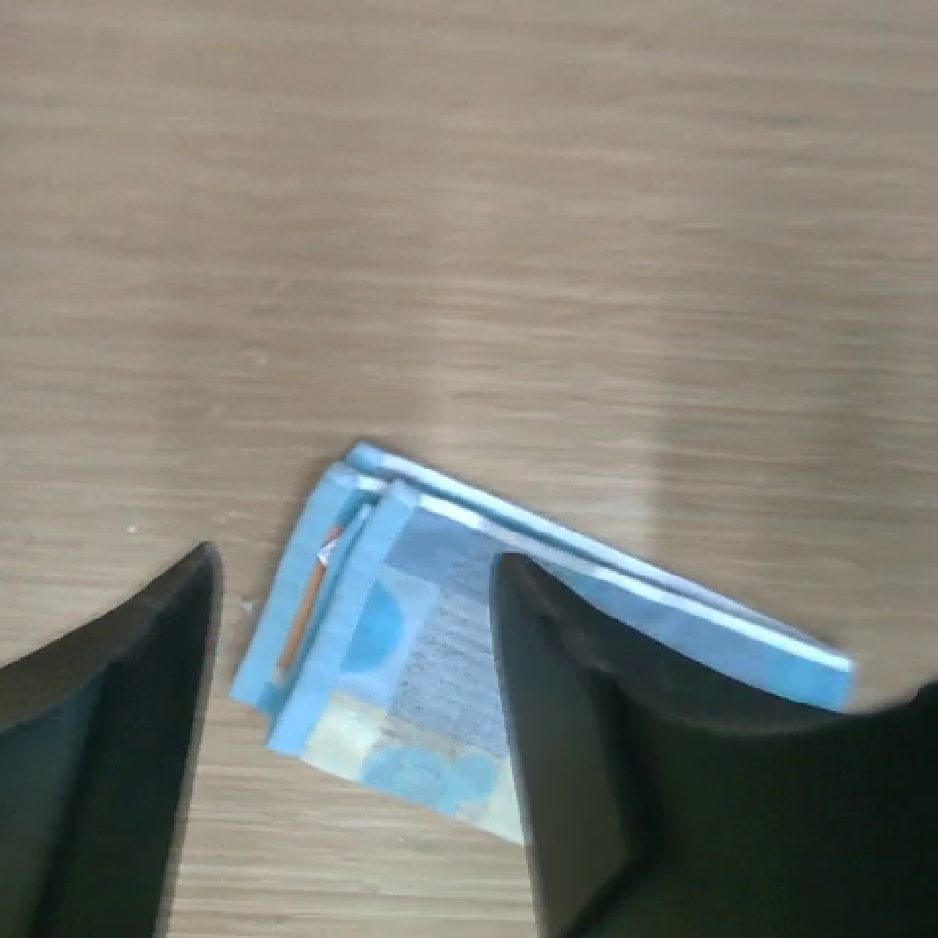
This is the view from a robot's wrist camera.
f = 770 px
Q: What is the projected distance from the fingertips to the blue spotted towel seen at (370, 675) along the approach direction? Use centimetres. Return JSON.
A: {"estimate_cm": 6.7}
